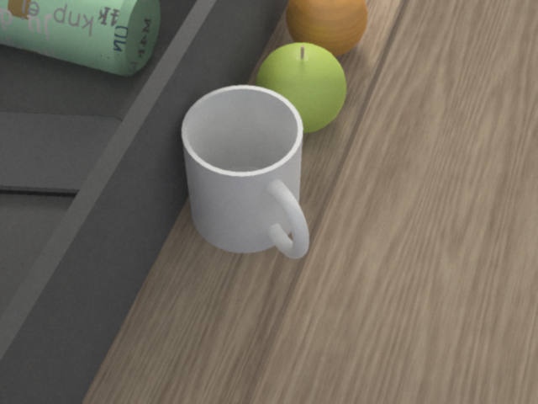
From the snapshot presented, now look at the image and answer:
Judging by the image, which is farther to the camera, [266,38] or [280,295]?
[266,38]

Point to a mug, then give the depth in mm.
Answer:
(242,146), 573 mm

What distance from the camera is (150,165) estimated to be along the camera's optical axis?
0.49 meters

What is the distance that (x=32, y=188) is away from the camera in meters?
0.57

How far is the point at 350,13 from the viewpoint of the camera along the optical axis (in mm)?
622

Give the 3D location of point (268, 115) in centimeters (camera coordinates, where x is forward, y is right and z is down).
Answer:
(54.3, 0.0, -5.6)

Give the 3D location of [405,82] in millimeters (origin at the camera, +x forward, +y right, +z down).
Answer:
(1829, 301, -264)

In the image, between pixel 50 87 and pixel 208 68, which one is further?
pixel 50 87

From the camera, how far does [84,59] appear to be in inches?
24.25

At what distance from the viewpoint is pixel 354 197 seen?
1.64 meters

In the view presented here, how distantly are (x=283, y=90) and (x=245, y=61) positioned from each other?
0.222ft

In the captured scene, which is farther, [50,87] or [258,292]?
[50,87]

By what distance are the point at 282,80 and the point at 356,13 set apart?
97 mm

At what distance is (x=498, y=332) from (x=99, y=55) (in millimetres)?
1059

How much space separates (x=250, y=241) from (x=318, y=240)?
1.04m

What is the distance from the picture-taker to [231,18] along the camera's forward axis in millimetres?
563

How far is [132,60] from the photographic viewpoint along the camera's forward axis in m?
0.62

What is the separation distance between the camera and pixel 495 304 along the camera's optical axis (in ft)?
4.90
